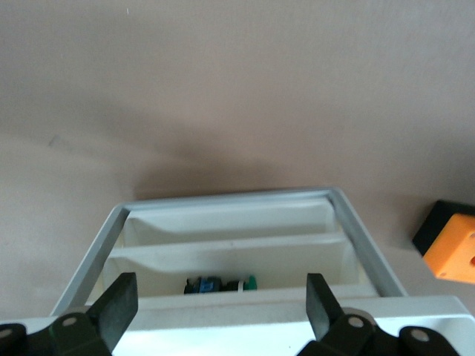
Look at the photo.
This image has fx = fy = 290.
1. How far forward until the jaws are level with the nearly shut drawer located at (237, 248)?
12.9 centimeters
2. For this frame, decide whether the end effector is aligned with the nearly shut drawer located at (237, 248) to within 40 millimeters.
yes
